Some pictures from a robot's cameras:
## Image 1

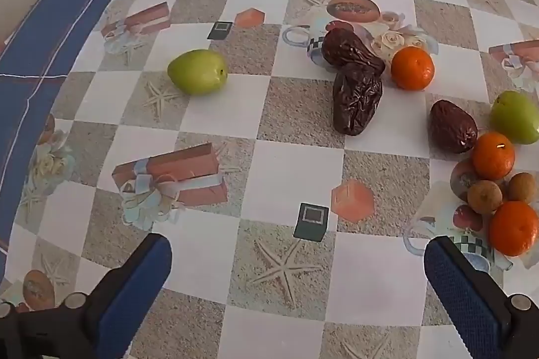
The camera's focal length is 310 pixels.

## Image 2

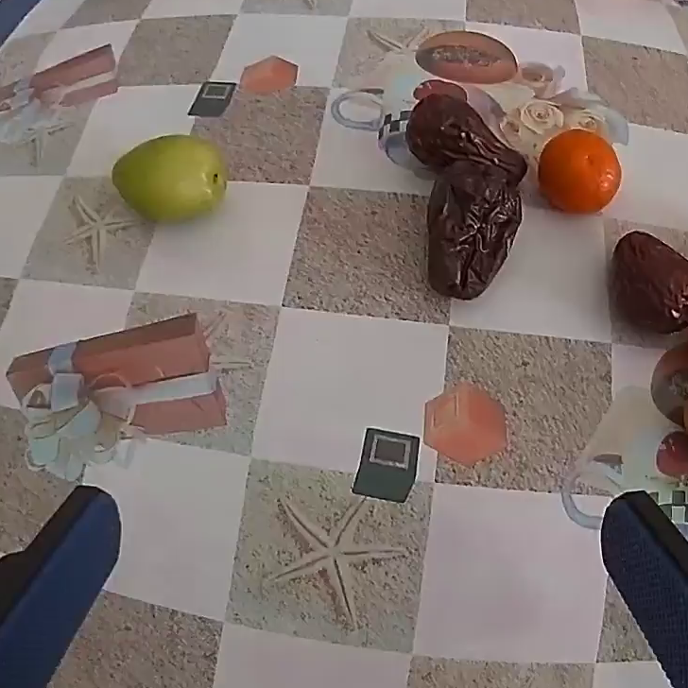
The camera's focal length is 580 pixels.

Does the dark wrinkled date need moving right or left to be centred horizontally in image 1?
left
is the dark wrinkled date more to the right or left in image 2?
right
